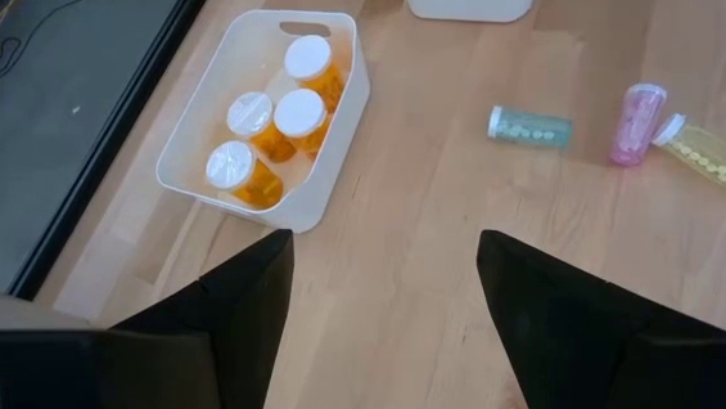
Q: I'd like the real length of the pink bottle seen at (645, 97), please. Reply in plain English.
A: 6.5 cm or so.
